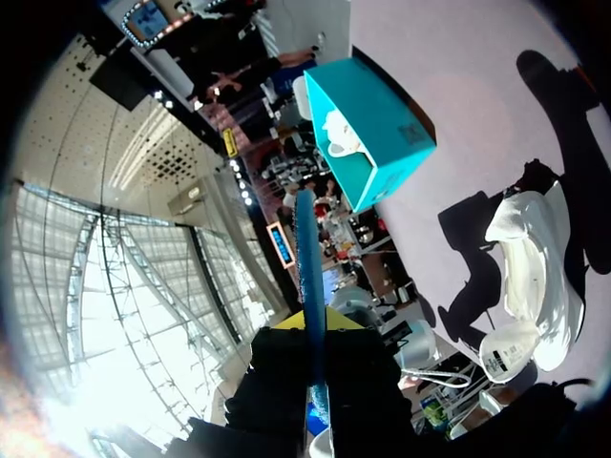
Operator: Depth order question: does the spot at 220,347 come after the insole @ 307,268 going away from the camera?
Robot: Yes
Operator: Which one is deeper in the image, the spot at 363,101 or the spot at 171,248?
Robot: The spot at 171,248
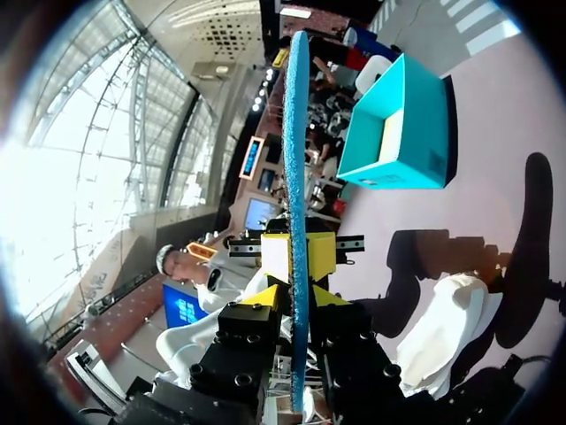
Operator: Depth order question: does the spot at 248,210 come after the spot at 138,261 going away from the camera?
Robot: Yes
Operator: Which one is deeper in the image, the spot at 354,112 or the spot at 240,177?
Robot: The spot at 240,177
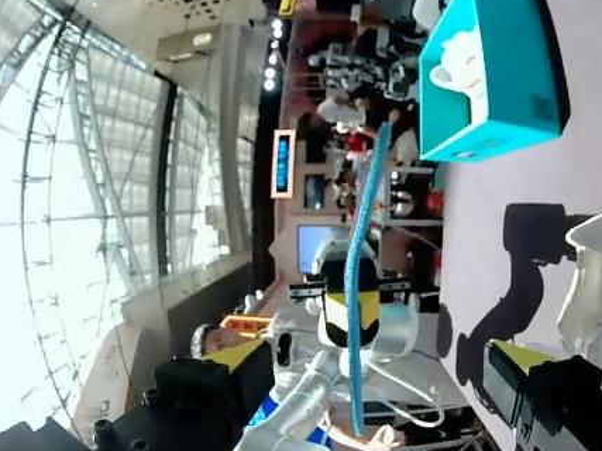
Operator: Depth order question: does the spot at 137,353 come after the spot at 282,229 going away from the camera?
Robot: No
Operator: Which one is deeper in the image, the spot at 298,143 or the spot at 134,137?
Robot: The spot at 298,143
